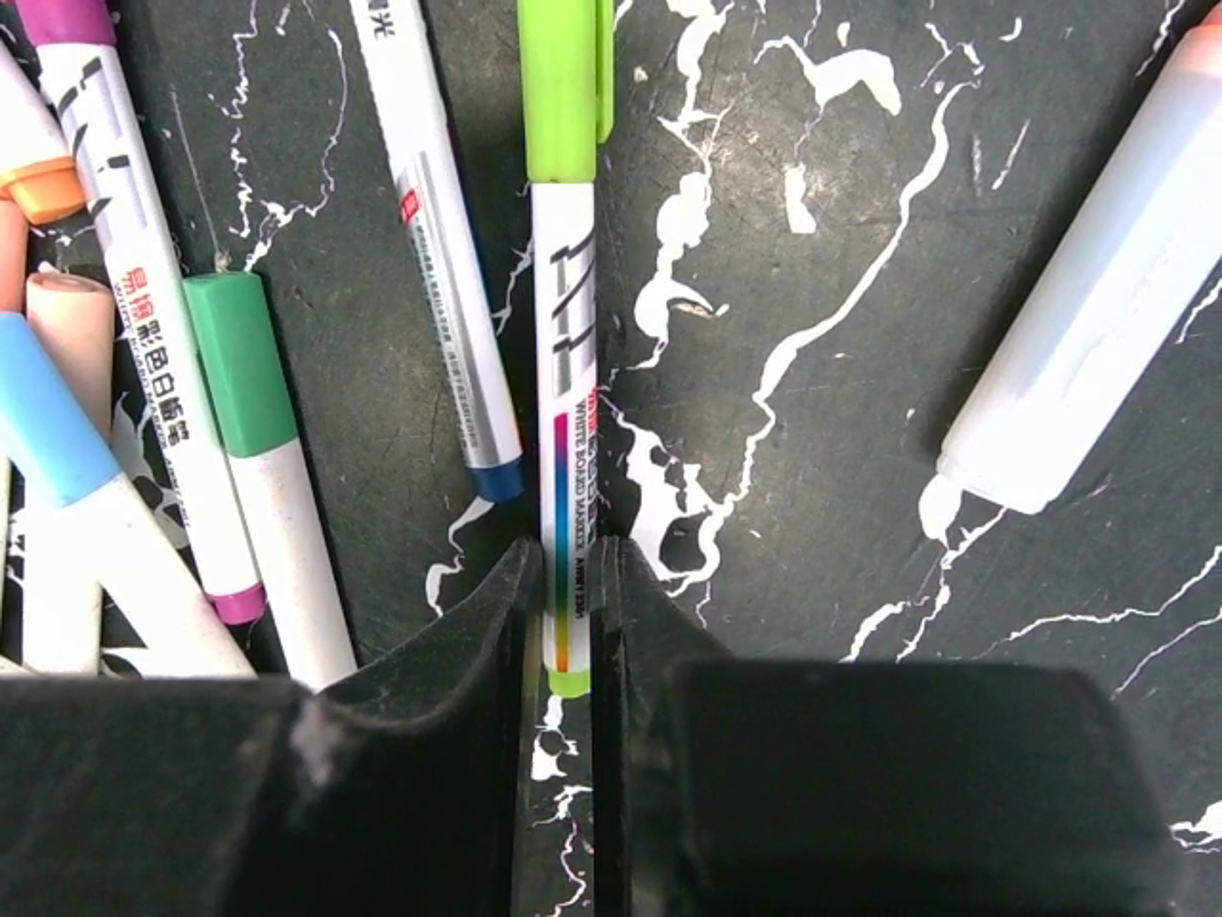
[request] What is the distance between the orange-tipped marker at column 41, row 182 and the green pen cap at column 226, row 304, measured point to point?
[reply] About 3.1 cm, straight-line.
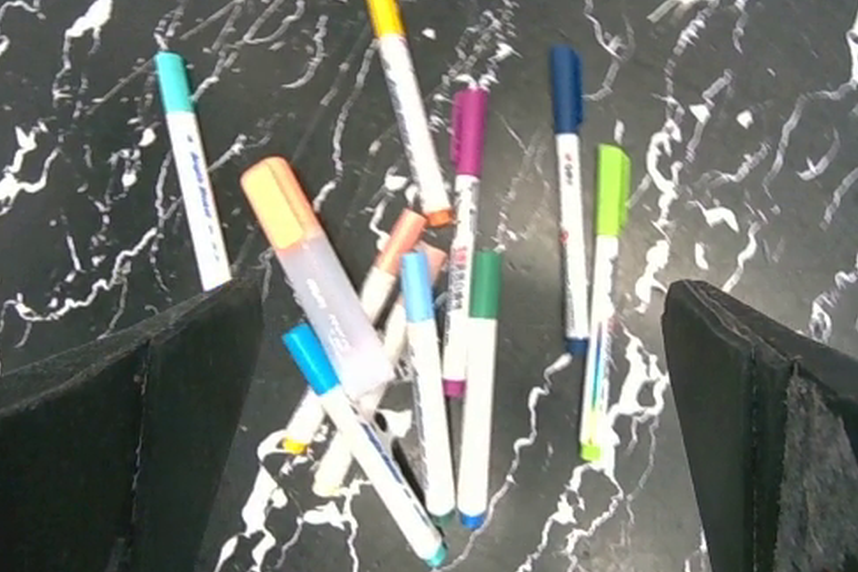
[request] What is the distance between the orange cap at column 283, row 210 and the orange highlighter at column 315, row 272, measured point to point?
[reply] About 3.1 cm, straight-line.
